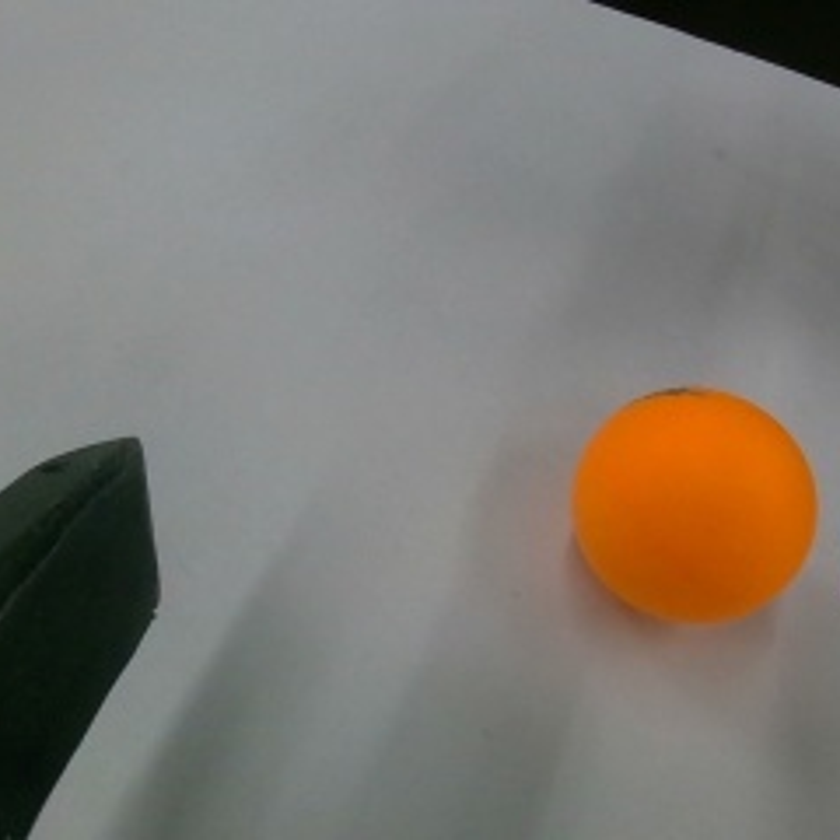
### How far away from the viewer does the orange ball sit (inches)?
4.6 inches

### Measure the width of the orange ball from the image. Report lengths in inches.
1.5 inches

